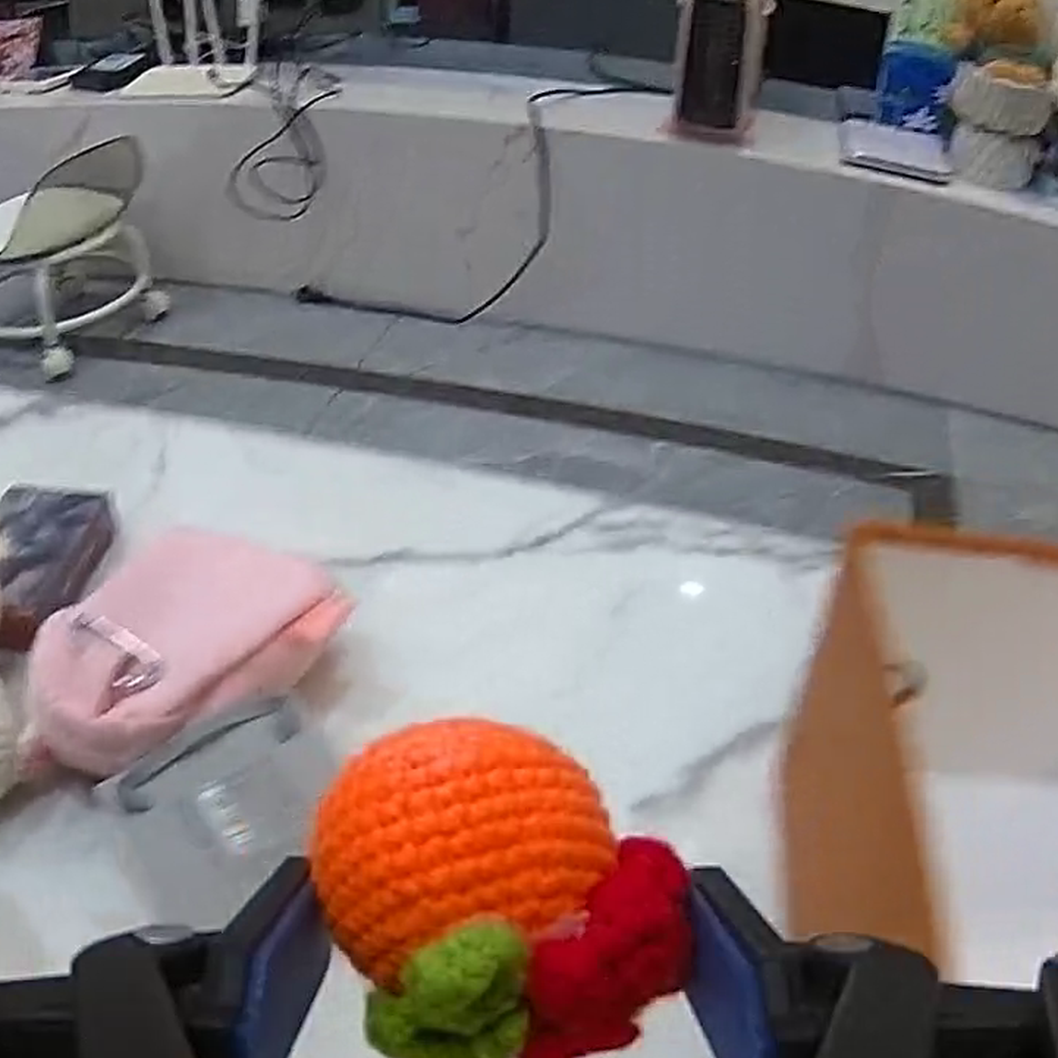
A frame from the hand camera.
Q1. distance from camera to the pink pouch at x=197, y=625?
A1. Approx. 401 millimetres

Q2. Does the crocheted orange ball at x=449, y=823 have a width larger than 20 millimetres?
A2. Yes

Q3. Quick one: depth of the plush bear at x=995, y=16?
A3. Approx. 1222 millimetres

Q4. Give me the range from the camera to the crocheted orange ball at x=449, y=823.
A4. Approx. 127 millimetres

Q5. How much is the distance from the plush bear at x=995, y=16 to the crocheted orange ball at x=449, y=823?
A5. Approx. 1539 millimetres

